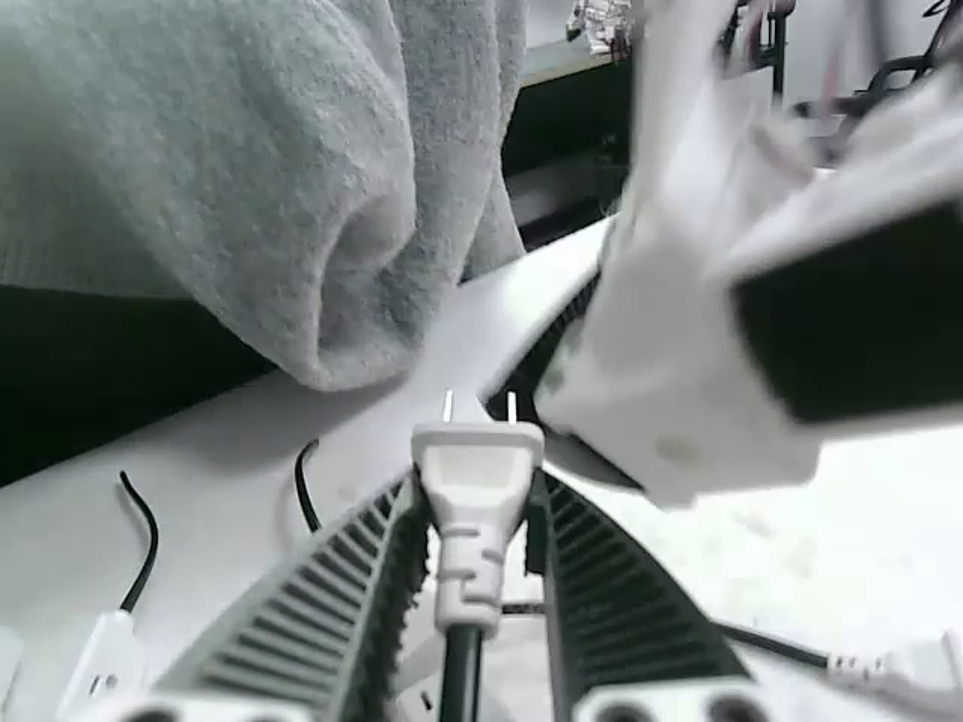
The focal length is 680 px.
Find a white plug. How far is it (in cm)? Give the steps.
Position in the image: (476, 467)
Endpoints: (469, 625), (479, 422)
Size in pixels = sqrt((479 - 469)**2 + (625 - 422)**2) = 203 px
Real size ~ 3.6 cm
Distance = focal length * real size / size in pixels = 680 * 3.6 / 203 = 12.1 cm
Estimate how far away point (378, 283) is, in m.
0.411
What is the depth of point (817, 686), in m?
0.213
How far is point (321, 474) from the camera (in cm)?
33.6
